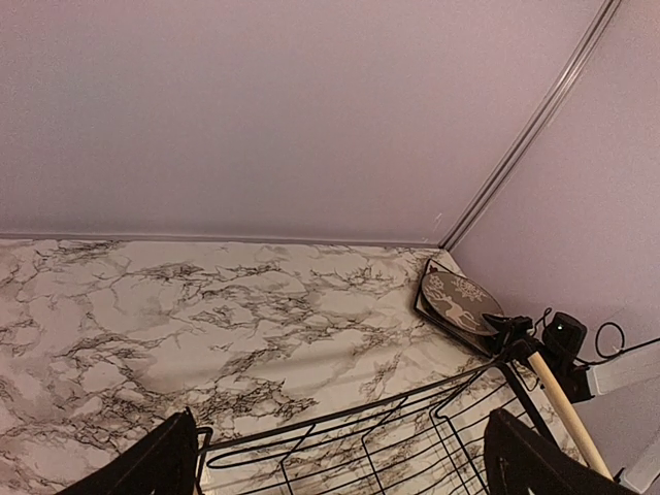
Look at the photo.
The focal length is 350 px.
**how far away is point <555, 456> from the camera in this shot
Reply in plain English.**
Roughly 2.4 inches.

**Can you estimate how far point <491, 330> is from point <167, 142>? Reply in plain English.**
Somewhere around 26.8 inches.

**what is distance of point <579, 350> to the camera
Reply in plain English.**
Looks like 19.4 inches.

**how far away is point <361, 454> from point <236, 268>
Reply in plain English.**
I get 14.1 inches.

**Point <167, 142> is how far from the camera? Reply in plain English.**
That's 17.9 inches.

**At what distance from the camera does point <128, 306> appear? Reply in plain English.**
About 17.0 inches from the camera.

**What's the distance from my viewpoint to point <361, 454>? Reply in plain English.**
16.7 inches from the camera.

